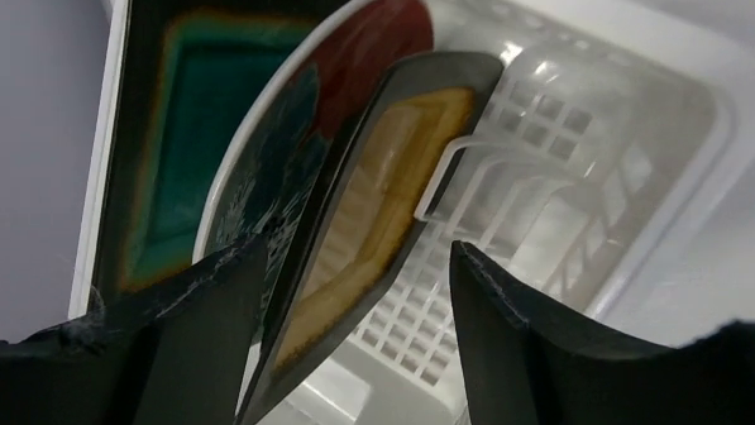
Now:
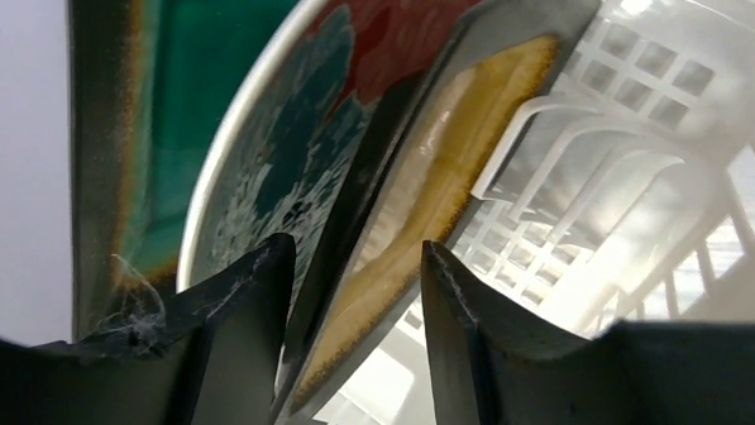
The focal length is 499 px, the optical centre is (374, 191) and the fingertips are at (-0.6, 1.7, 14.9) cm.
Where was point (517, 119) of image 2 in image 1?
[447, 153]
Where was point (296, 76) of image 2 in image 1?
[279, 112]
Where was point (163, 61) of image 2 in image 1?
[173, 105]
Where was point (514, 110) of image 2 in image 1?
[444, 146]
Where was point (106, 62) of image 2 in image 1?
[138, 102]
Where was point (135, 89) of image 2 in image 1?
[153, 124]
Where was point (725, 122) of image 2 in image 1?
[600, 152]
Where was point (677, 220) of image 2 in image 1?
[569, 227]
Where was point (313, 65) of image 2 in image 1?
[291, 105]
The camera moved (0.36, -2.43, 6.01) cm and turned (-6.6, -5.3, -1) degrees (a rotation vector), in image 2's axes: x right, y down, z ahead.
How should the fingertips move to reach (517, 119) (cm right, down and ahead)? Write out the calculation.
In image 1: (447, 153)
Lens distortion: small
Corrected for the turn = (447, 153) rotated by (6.6, 5.3, 1) degrees = (498, 95)
Parallax in y = 95 - 119 = -24 px
Pixels from centre = 95 - 191 = -96 px
Depth = (focal length × move down - pixels from centre × move ahead) / parallax = (499 × (-2.43) - (-96) × 6.01) / (-24) = (-1212.57 - (-576.96)) / (-24) = -635.61 / (-24) = 26.5 cm
Right of the camera = (x - centre x) × depth / focal length = (517 - 374) × 26.5 / 499 = 7.6 cm
Down from the camera = (y - centre y) × depth / focal length = (119 - 191) × 26.5 / 499 = -3.8 cm
Offset = (right, down, depth) - fingertips = (7.6, -3.8, 26.5) - (-0.6, 1.7, 14.9) = (8.2, -5.5, 11.6) cm
Between the fingers? no
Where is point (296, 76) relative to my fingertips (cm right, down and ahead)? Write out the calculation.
In image 1: (279, 112)
Lens distortion: small
Corrected for the turn = (279, 112) rotated by (6.6, 5.3, 1) degrees = (326, 52)
Parallax in x = 326 - 296 = 30 px
Pixels from centre = 326 - 374 = -48 px
Depth = (focal length × move right - pixels from centre × move ahead) / parallax = (499 × 0.36 - (-48) × 6.01) / 30 = (179.64 - (-288.48)) / 30 = 468.12 / 30 = 15.6 cm
Right of the camera = (x - centre x) × depth / focal length = (296 - 374) × 15.6 / 499 = -2.4 cm
Down from the camera = (y - centre y) × depth / focal length = (76 - 191) × 15.6 / 499 = -3.6 cm
Offset = (right, down, depth) - fingertips = (-2.4, -3.6, 15.6) - (-0.6, 1.7, 14.9) = (-1.8, -5.3, 0.7) cm
Between the fingers? no
